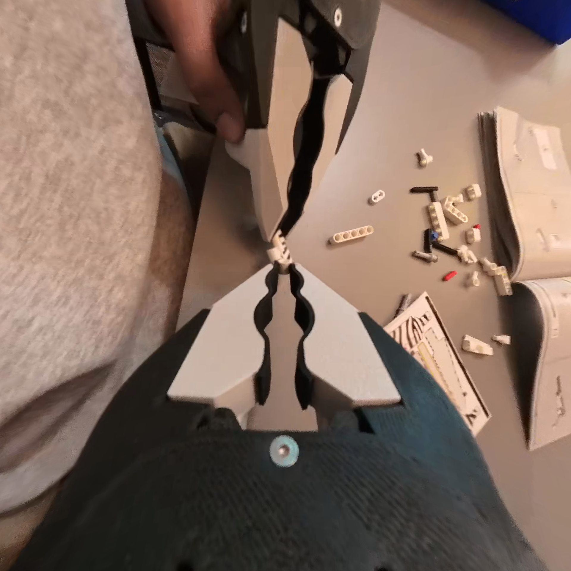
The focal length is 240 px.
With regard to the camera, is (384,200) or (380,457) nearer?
(380,457)

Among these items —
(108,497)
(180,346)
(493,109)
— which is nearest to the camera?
(108,497)

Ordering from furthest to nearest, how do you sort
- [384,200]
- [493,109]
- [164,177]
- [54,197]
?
[493,109] > [384,200] > [164,177] > [54,197]

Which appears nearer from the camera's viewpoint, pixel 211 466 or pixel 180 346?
pixel 211 466

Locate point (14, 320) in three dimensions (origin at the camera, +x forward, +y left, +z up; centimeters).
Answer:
(10.3, 11.6, -1.5)

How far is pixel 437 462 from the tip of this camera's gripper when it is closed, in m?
0.118

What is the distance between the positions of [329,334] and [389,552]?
52mm

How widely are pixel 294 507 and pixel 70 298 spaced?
0.431 ft

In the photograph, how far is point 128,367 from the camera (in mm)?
167

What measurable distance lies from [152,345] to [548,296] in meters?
0.360

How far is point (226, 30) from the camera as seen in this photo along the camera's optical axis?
10.9 cm

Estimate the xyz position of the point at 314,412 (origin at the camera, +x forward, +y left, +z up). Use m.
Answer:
(0.184, -0.022, -0.098)

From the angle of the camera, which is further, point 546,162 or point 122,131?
point 546,162

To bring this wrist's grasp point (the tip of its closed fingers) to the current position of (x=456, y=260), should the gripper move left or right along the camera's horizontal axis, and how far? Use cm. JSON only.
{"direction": "right", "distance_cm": 17.2}

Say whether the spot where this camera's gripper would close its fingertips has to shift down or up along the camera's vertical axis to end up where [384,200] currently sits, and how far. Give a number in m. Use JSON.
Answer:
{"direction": "up", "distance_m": 0.064}

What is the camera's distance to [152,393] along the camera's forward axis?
0.064 meters

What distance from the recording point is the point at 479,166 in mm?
264

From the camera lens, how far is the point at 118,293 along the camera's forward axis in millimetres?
130

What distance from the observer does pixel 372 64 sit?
9.12 inches

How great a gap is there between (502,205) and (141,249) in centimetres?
34.5

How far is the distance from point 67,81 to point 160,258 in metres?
0.099

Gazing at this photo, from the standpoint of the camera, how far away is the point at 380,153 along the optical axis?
22.5cm

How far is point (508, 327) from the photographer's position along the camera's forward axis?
0.255 metres

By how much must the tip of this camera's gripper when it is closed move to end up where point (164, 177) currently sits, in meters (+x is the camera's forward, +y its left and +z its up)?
(0.035, 0.095, 0.070)

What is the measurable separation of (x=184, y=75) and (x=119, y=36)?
0.031m

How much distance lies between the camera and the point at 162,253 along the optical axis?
17.6cm

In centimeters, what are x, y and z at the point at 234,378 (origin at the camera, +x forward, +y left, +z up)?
(6.8, 1.4, -2.7)
